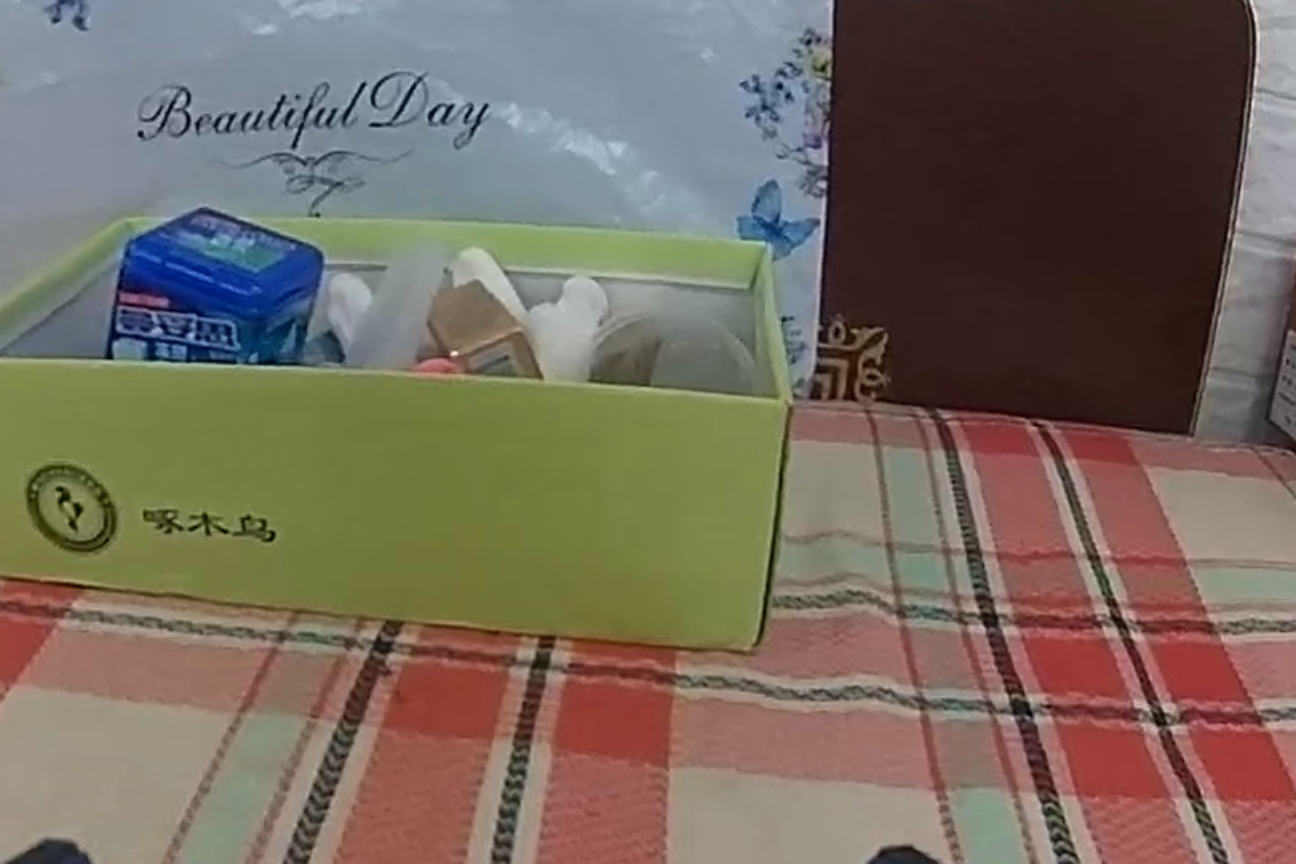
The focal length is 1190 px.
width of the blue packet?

around 6.5cm

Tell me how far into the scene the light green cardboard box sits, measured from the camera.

around 36.2cm

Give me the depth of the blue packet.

around 35.4cm

